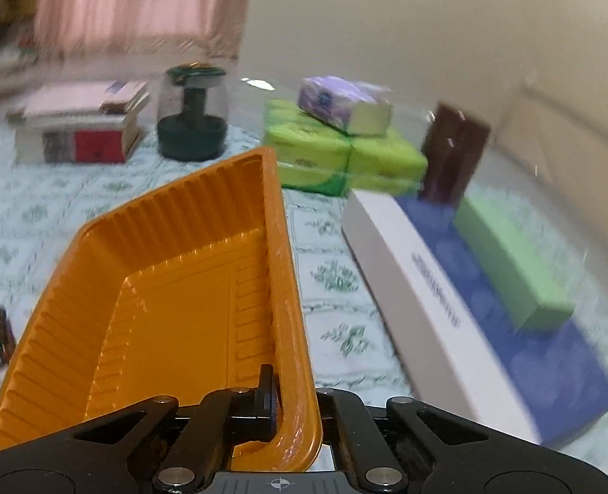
Input: How far does the camera sit from the spot at (130, 50)? Give it in centimeters. Number only.
Output: 163.7
Input: farther from camera: the tray at (167, 303) or the spot at (535, 364)?
Output: spot at (535, 364)
Input: Depth check: which is nearer the camera, the white-and-blue box at (470, 303) or the spot at (289, 340)?
Output: spot at (289, 340)
Input: farther from camera: the green box at (512, 265) or the spot at (461, 238)?
Output: spot at (461, 238)
Input: Can you tell if the spot at (140, 42) is closer to the camera than the spot at (379, 373)?
Output: Nope
Input: The tray at (167, 303) is how far from the green box at (512, 265)? Give it in centimeters. Number only.
Output: 33.1
Input: Less than 10 cm between the lens and the spot at (460, 294)?
Output: Nope
Input: Q: distance between the spot at (535, 364) and the white-and-blue box at (470, 303)? Give it in centimeters. Number only.
Output: 9.1
